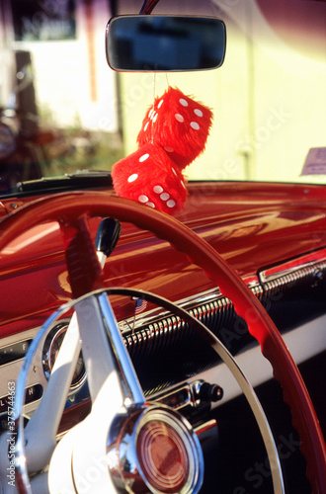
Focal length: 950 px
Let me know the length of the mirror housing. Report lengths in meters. 0.20
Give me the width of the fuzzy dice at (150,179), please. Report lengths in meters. 0.08
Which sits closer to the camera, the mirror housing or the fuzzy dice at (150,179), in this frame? fuzzy dice
